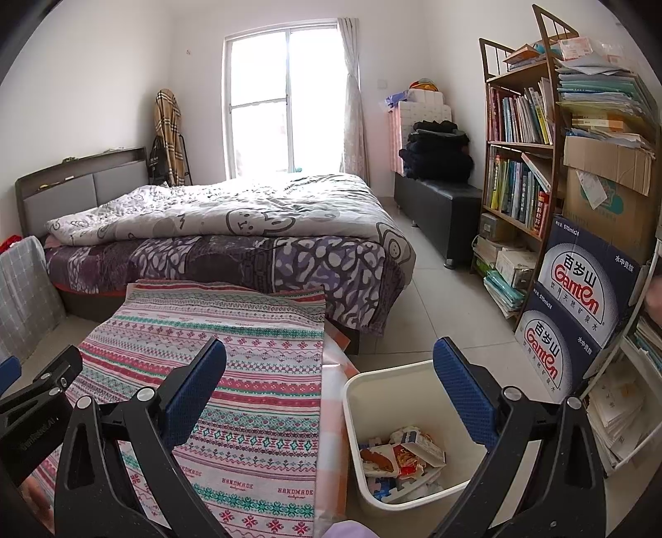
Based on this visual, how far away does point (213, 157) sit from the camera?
7.953 ft

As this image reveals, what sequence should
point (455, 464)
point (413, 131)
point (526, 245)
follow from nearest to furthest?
point (455, 464), point (526, 245), point (413, 131)

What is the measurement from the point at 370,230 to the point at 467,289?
69.3 centimetres

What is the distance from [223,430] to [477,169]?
1.886 meters

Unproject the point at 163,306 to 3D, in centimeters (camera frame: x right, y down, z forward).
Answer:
(-41.6, 8.8, 53.1)

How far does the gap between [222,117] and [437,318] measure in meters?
2.762

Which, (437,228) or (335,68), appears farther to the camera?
(335,68)

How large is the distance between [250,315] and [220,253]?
222 millimetres

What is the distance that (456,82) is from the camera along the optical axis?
1.444 m

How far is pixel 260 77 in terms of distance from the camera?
208.1 cm

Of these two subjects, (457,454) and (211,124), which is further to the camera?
(211,124)

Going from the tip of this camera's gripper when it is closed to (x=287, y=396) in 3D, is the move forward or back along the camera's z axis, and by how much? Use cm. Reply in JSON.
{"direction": "forward", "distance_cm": 21.0}

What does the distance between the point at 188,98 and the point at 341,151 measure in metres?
1.919

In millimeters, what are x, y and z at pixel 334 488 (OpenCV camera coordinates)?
(3, 254, 217)

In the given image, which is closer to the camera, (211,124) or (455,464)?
(455,464)

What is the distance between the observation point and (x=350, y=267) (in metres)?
0.595

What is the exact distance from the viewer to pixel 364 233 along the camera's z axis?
25.89 inches

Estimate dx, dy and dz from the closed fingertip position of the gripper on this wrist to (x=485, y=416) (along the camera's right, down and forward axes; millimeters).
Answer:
(47, 9, -70)

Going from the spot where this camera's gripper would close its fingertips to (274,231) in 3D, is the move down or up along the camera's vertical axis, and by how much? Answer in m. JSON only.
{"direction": "up", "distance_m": 0.144}

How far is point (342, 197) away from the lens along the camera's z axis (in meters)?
0.847

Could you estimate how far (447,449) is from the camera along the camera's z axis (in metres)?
0.384

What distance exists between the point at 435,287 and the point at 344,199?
60.5cm

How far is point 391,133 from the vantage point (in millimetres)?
2119

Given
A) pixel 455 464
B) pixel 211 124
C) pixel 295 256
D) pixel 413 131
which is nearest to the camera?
pixel 455 464

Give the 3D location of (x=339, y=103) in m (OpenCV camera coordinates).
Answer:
(0.087, -1.699, 2.194)

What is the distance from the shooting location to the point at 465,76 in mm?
1285

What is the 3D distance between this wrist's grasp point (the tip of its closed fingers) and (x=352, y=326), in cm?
45.0
